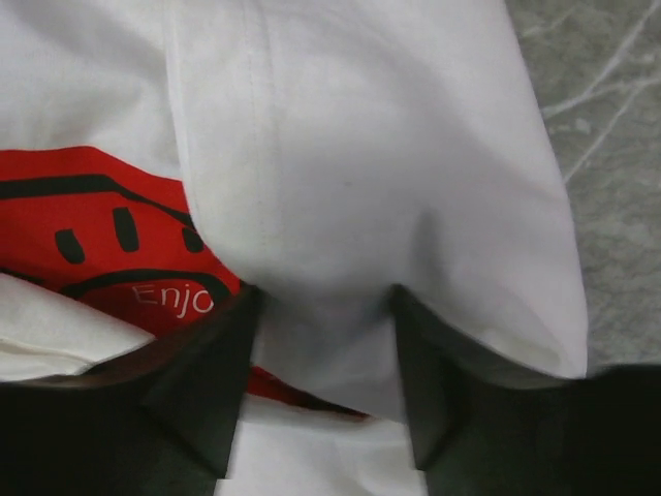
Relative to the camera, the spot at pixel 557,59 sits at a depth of 178 millimeters.
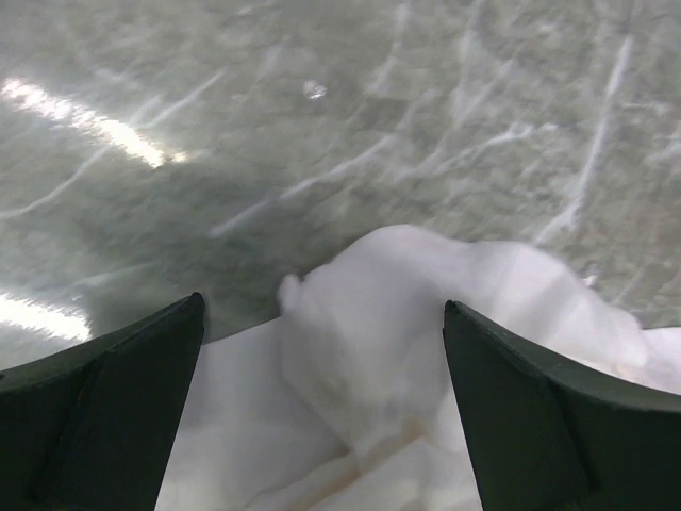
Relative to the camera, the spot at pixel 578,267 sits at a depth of 220 millimeters.
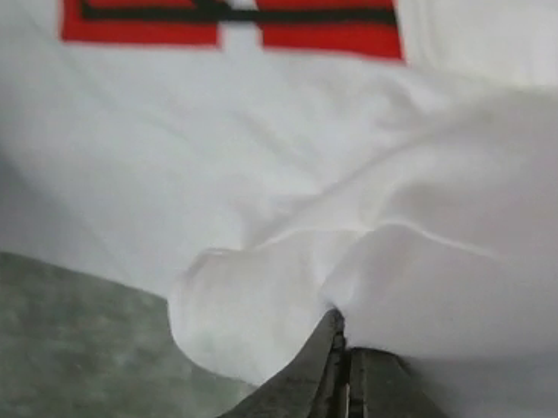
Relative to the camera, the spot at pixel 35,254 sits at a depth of 372 millimeters.
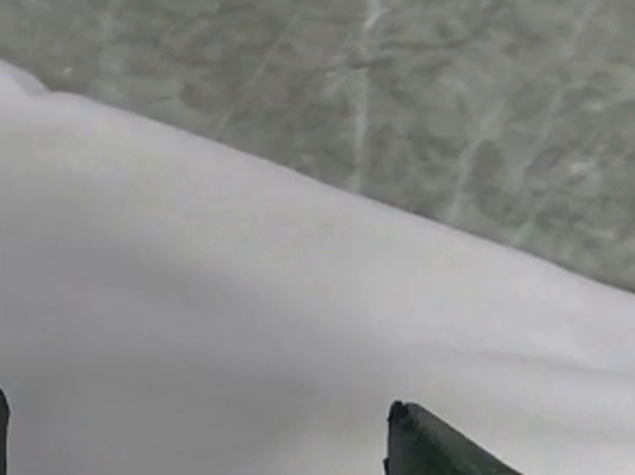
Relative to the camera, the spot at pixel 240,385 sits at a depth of 210 millimeters.
